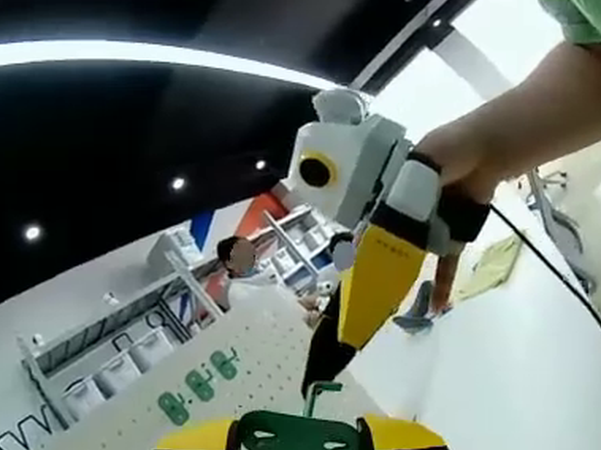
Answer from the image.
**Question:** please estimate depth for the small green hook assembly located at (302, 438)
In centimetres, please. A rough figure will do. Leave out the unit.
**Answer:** 10

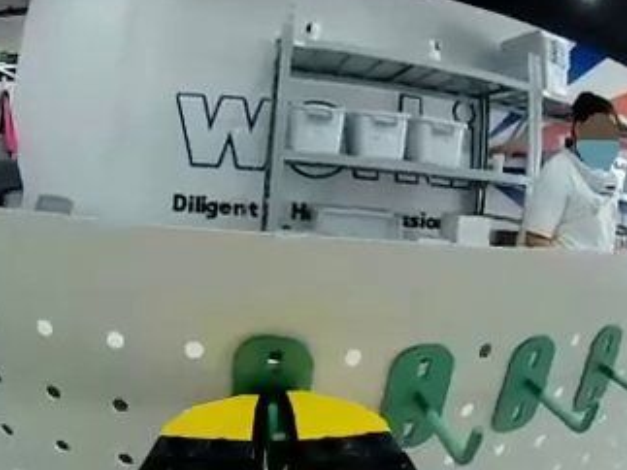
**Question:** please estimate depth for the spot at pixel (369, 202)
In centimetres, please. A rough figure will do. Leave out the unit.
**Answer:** 262

